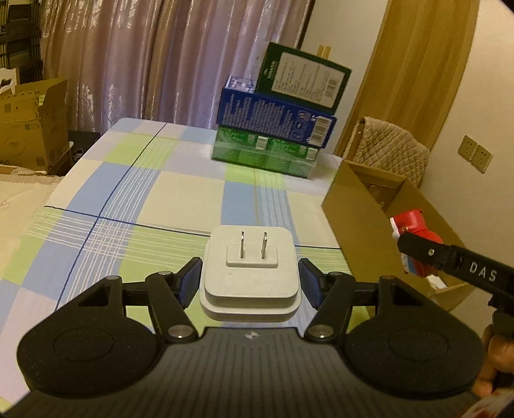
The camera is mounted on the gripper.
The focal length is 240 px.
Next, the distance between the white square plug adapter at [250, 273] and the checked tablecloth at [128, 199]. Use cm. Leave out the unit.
36.6

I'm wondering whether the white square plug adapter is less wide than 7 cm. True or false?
True.

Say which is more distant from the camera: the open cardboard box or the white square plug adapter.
open cardboard box

